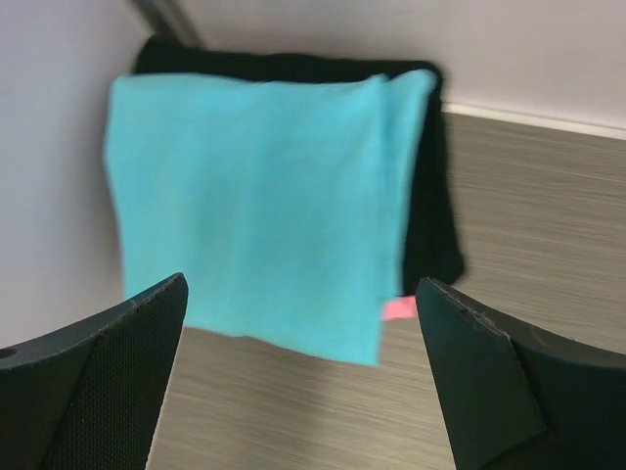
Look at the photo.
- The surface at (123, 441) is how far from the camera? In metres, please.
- The surface at (123, 441) sits about 0.097 metres away.
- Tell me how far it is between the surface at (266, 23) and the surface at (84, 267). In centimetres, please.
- Straight line: 27.0 centimetres.
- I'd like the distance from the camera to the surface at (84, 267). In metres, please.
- 0.323 metres.
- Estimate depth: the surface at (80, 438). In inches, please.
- I'd estimate 3.1 inches.
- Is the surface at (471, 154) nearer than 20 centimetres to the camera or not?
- no
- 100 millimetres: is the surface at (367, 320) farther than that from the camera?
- yes
